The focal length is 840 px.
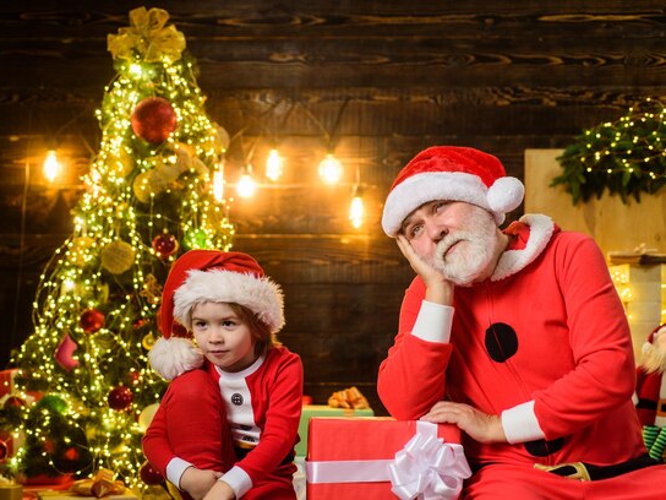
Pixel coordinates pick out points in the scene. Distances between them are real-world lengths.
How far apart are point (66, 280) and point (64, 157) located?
1.42 m

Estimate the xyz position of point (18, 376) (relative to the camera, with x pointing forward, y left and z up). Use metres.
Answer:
(3.67, 1.36, -0.55)

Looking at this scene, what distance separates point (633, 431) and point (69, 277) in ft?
8.70

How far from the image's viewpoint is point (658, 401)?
150 inches

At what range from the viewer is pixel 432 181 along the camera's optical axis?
6.13ft

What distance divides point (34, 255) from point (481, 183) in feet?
12.0

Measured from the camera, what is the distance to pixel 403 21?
4.86 metres

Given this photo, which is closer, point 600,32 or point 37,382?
point 37,382

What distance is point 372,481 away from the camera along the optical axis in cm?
170

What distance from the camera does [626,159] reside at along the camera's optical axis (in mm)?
4531

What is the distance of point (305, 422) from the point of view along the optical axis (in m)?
3.70

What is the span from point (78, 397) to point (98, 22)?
2.37 m

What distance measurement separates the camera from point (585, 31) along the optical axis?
15.7ft

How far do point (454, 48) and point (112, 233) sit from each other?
227 centimetres

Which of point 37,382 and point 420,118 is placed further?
point 420,118

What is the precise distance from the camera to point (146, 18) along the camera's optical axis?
3.79m

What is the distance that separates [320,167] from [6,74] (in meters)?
1.93

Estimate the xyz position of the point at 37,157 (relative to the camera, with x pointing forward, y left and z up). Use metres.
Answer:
(4.97, 1.73, 0.54)

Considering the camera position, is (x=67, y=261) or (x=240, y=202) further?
(x=240, y=202)

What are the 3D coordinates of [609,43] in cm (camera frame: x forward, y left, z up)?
(476, -157, 117)

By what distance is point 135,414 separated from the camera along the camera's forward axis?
361 cm
